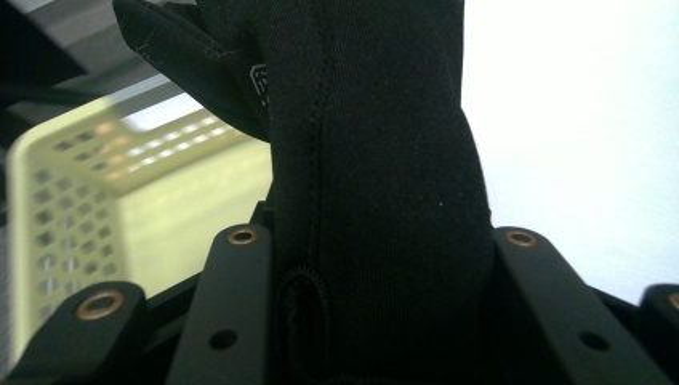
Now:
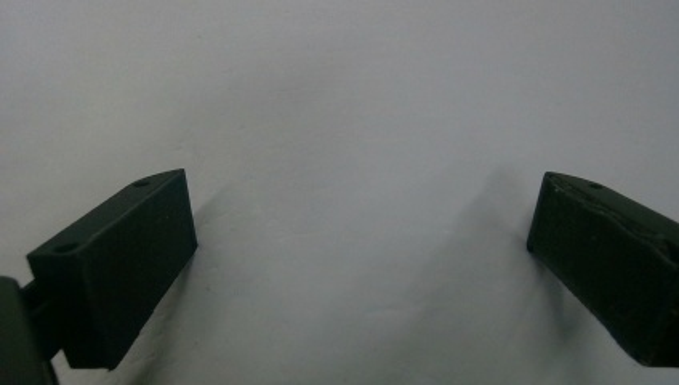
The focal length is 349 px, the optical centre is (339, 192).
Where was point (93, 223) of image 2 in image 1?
on the gripper
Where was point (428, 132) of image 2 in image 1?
out of view
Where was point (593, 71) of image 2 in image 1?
out of view
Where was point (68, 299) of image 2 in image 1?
on the gripper
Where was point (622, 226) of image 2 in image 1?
on the gripper
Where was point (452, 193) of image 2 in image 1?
out of view
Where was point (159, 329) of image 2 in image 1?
out of view
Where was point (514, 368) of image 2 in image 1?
out of view
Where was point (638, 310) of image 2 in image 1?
on the gripper
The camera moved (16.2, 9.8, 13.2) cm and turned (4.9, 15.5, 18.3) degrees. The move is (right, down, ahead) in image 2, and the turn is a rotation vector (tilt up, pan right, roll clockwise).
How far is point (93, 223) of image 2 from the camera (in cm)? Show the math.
Match in image 1: it moves with the camera, so can't triangulate
Depth by eye ≈ 6.2 cm
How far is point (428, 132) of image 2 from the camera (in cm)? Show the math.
Match in image 1: out of view, so can't triangulate
Depth by eye ≈ 11.4 cm
